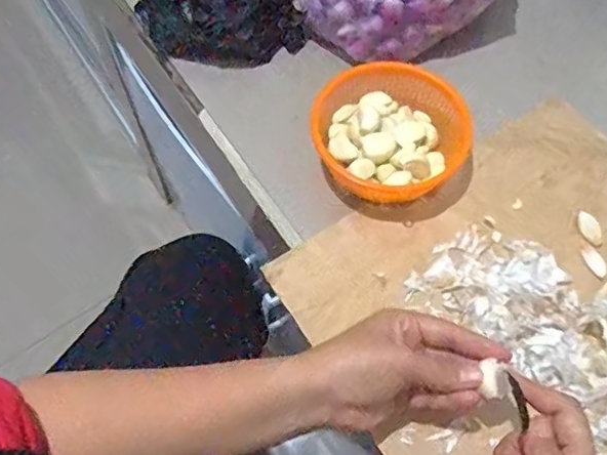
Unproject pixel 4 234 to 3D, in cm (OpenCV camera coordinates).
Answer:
(-59.5, 1.3, 116.7)

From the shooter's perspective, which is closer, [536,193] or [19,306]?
[536,193]

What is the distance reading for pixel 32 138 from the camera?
109.5 cm

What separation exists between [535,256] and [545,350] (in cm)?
8.8

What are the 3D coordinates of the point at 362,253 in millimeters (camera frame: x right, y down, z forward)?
(51, 23, 511)

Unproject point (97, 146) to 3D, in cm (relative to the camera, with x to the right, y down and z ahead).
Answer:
(-41.4, -16.4, 118.1)

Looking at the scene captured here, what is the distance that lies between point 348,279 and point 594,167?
10.22 inches

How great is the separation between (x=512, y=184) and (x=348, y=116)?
0.541 feet

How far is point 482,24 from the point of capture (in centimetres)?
60.9

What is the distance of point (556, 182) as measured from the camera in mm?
545

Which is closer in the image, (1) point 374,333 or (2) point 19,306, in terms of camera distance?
(1) point 374,333

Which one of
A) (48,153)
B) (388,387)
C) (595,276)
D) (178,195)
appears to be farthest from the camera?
(178,195)

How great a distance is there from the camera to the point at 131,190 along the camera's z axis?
50.22 inches

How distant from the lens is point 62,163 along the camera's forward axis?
3.811ft

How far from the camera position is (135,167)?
1.251 m

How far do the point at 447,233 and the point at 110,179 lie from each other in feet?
2.964

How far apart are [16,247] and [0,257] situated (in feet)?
0.119

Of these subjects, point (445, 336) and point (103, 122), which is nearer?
point (445, 336)

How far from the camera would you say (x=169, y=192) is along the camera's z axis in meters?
1.250

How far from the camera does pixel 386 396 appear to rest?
395 millimetres

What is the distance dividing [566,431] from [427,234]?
0.203 m

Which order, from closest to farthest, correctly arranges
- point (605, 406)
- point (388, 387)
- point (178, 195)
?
point (388, 387) → point (605, 406) → point (178, 195)

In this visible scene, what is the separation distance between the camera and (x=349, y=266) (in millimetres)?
505
